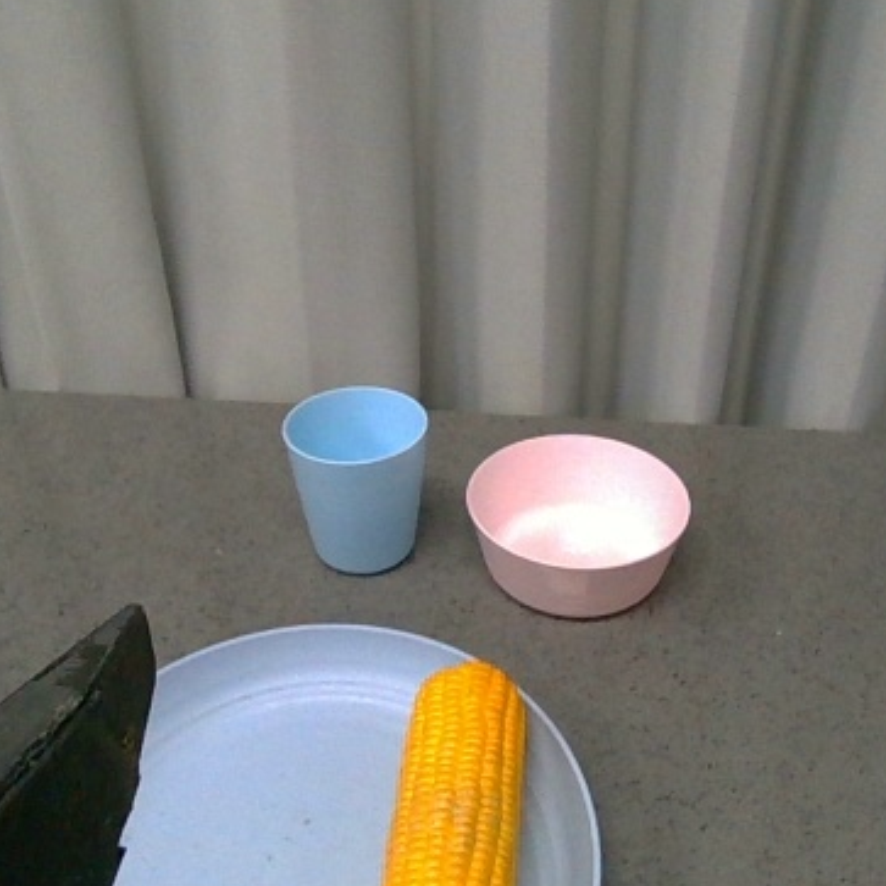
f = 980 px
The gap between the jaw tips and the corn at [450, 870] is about 26.5 centimetres.
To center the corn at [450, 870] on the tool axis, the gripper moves 1.0 centimetres to the left and 23.0 centimetres down.
